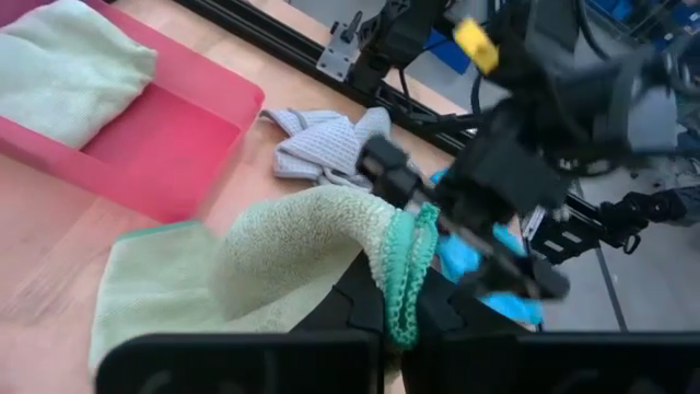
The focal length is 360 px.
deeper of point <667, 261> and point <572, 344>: point <667, 261>
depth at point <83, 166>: 0.299 metres
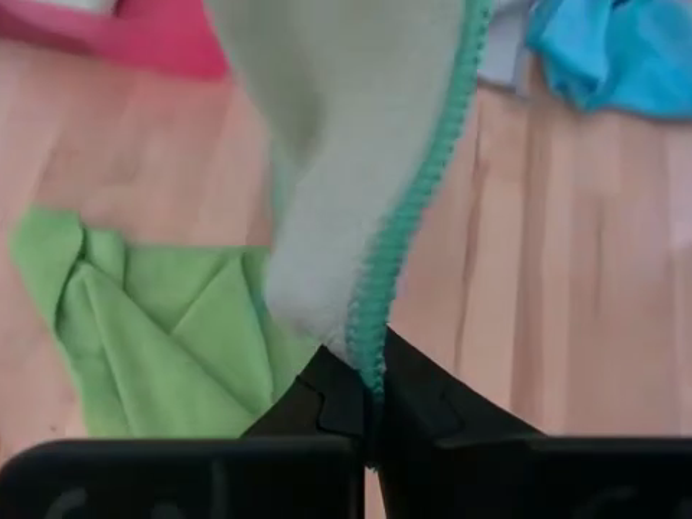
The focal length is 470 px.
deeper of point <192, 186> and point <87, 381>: point <192, 186>
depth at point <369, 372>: 0.085 metres
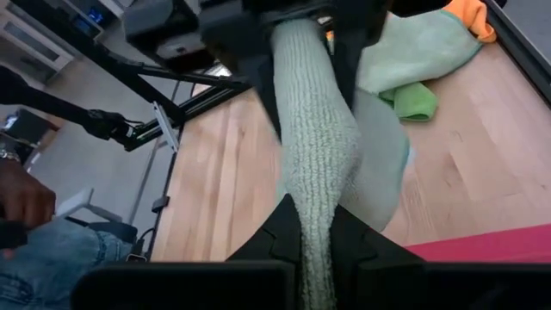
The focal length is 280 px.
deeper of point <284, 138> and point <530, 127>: point <530, 127>
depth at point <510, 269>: 0.034 metres
